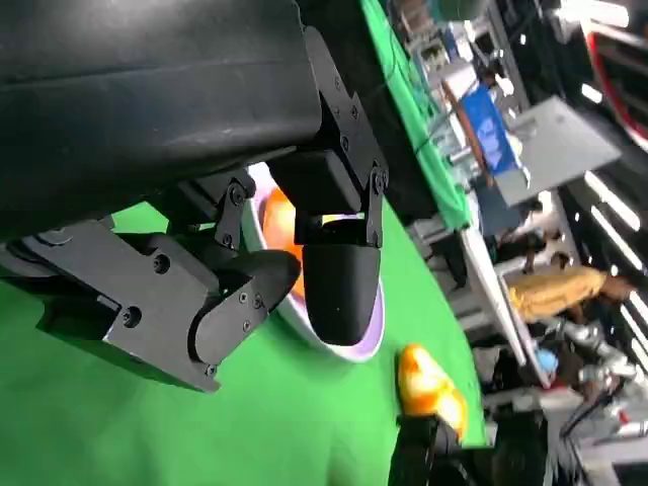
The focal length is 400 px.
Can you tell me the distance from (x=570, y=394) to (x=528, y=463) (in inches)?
104.90

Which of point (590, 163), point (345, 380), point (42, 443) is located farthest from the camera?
point (590, 163)

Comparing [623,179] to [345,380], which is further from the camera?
[623,179]

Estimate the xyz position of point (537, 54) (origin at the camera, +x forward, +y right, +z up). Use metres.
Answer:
(5.722, 3.009, 2.774)

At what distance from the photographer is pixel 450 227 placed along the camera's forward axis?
1102 millimetres

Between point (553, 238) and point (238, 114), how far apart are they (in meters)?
5.990

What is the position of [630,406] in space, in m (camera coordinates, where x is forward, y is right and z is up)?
(2.122, 1.619, -0.877)

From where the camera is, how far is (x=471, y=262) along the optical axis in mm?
1240

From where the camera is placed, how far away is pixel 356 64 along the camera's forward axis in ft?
2.869

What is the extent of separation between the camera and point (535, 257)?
206.92 inches

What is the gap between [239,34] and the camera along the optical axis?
0.247ft

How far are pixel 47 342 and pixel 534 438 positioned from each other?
10.33 inches

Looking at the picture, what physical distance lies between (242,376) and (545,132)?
1625 mm

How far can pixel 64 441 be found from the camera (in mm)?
131

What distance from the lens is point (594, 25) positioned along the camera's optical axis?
5131 millimetres

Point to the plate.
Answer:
(358,344)

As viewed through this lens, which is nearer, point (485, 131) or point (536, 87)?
point (485, 131)

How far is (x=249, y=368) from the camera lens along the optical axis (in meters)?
0.224
